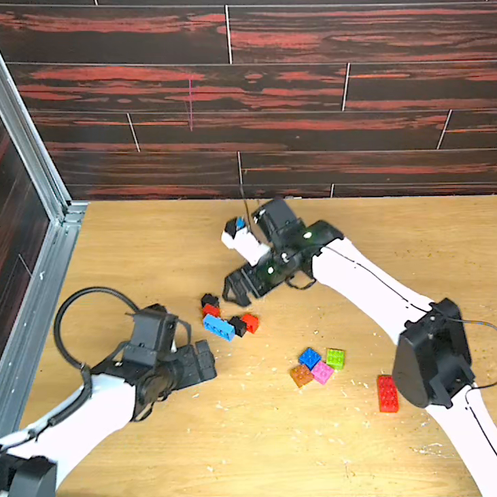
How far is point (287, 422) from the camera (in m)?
0.900
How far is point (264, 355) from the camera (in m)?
0.973
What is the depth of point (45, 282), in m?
1.124
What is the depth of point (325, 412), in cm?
90.7
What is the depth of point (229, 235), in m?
0.904
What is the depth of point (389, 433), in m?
0.881
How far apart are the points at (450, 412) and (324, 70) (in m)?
0.656
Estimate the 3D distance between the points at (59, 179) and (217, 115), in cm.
44.5
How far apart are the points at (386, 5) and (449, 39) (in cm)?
14.4
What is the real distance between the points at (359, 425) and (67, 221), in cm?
84.0
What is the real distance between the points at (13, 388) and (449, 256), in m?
0.953
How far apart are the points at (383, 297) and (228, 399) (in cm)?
40.5
